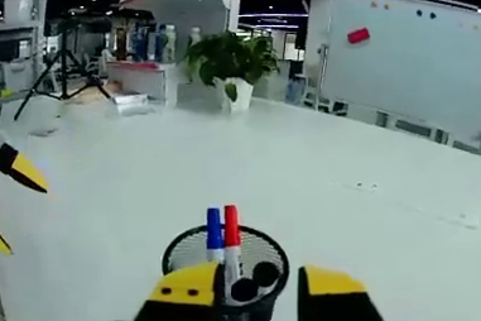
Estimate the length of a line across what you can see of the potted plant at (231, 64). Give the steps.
Real span ≈ 25.4 cm
Edges: (210, 85), (259, 38)
Span in the image = √((259 − 210)² + (85 − 38)²) = 68 px
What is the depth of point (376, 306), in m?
0.228
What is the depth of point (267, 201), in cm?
43.1
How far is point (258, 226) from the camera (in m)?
0.362
